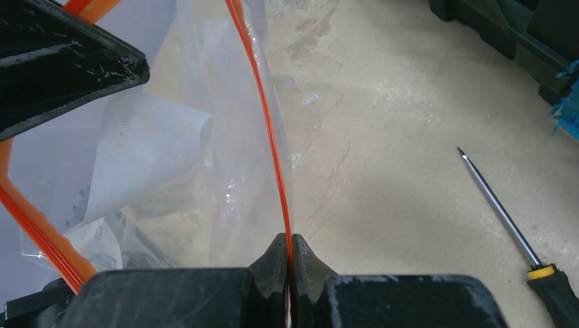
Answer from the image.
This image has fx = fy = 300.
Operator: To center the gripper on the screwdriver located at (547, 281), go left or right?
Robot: right
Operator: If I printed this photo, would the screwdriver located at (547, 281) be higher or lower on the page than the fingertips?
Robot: lower
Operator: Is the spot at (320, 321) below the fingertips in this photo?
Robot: yes
